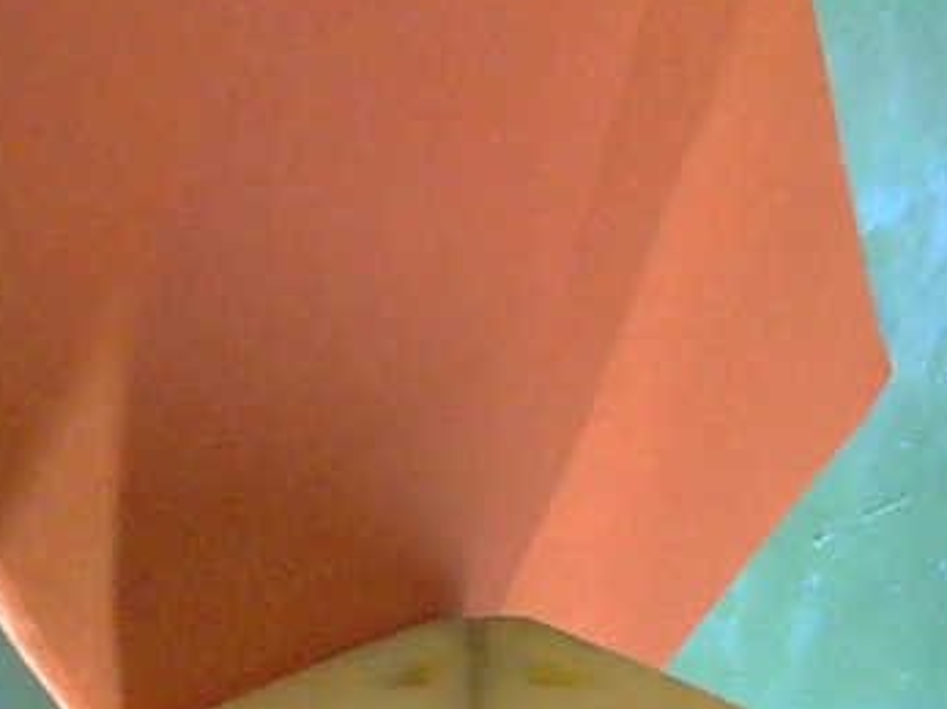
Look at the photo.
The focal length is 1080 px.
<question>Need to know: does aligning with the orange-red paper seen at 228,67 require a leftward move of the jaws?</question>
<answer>yes</answer>
